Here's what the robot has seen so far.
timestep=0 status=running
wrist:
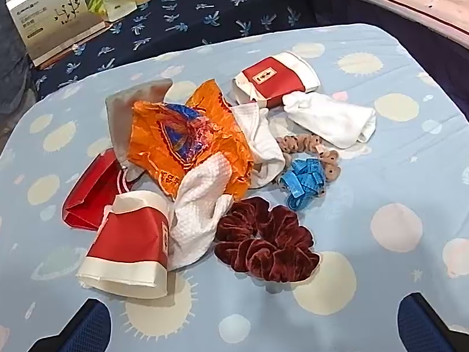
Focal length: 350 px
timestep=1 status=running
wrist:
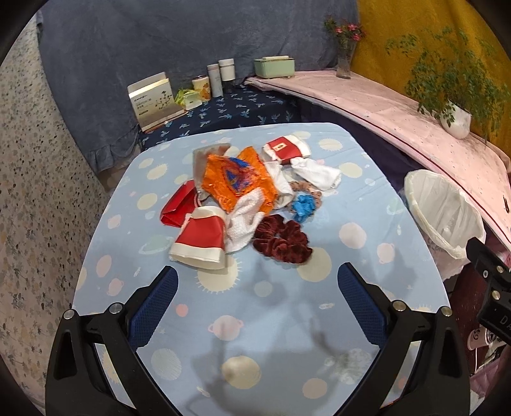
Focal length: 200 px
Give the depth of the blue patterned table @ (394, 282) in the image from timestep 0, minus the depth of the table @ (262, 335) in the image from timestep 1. 5.6 centimetres
